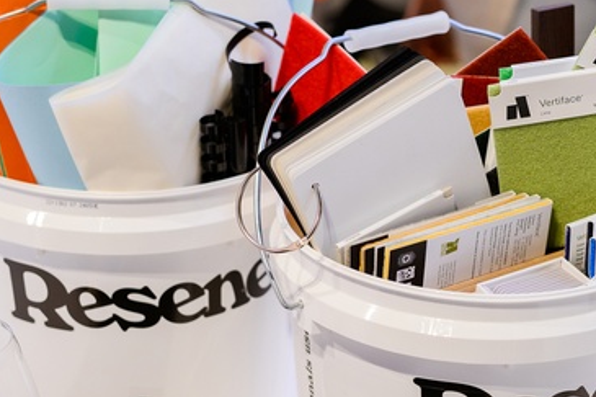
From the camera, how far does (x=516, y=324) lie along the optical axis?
51 centimetres

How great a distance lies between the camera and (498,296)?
51 cm

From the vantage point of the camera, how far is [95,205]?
632 mm

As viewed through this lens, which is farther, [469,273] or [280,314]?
[280,314]

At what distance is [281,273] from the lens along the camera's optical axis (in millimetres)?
581

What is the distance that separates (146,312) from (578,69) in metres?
0.31

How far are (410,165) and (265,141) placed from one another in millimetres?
89

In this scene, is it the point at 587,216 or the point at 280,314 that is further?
the point at 280,314

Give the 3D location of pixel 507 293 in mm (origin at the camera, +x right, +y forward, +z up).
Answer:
(113, 540, -51)

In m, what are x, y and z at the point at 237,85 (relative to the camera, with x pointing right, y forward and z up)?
(-0.04, 0.66, 0.07)

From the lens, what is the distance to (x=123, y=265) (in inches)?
25.0

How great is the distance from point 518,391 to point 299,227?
0.15 meters

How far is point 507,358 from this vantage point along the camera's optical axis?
51 cm

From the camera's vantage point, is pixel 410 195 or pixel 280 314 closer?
pixel 410 195

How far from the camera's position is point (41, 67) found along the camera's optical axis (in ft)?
2.42

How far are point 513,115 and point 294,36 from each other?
16cm

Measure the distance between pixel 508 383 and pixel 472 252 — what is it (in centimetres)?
8

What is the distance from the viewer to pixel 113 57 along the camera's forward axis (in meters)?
0.72

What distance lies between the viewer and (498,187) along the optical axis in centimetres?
62

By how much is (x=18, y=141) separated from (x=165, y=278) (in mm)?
168

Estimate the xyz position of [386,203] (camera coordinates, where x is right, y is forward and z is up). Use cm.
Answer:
(5, 59, 0)
